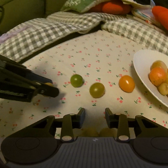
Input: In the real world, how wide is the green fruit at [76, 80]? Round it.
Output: Roughly 3cm.
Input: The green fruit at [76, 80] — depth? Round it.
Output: Roughly 19cm.
